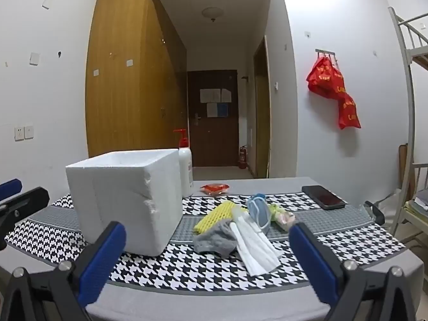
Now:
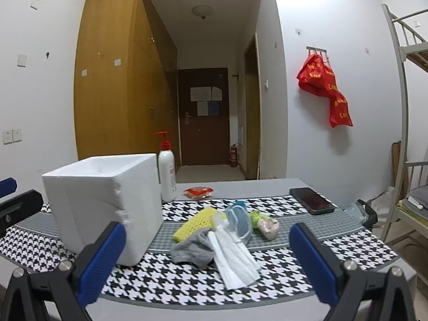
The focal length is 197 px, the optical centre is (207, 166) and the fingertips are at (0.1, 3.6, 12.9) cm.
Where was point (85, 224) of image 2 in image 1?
[109, 215]
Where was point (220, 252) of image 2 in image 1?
[241, 241]
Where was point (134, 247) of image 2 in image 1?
[159, 236]
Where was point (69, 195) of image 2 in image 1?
[95, 185]
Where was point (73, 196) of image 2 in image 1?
[99, 186]
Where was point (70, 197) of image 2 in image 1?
[96, 187]
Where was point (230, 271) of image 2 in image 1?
[252, 259]
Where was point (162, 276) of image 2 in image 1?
[186, 265]
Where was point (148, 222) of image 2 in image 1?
[171, 214]
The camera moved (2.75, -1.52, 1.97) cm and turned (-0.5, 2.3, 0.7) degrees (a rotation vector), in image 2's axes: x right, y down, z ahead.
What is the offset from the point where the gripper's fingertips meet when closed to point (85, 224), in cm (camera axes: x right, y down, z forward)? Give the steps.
In image 1: (109, 215)
Lens distortion: too large to triangulate
Depth ≈ 26.8 cm
Right of the camera ≈ -20.0 cm
Down from the camera ≈ 9.5 cm
From the fingertips = (right, down, depth) − fingertips = (-20.0, 9.5, 26.8) − (0.1, 3.6, 12.9) = (-20.1, 5.9, 13.9) cm
Would closing now pinch that exact spot? no
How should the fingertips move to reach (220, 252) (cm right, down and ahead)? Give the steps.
In image 1: (241, 241)
Lens distortion: too large to triangulate
Depth ≈ 29.4 cm
Right of the camera ≈ 2.1 cm
Down from the camera ≈ 13.7 cm
From the fingertips = (right, down, depth) − fingertips = (2.1, 13.7, 29.4) − (0.1, 3.6, 12.9) = (2.0, 10.1, 16.5) cm
Would closing now pinch that exact spot? no
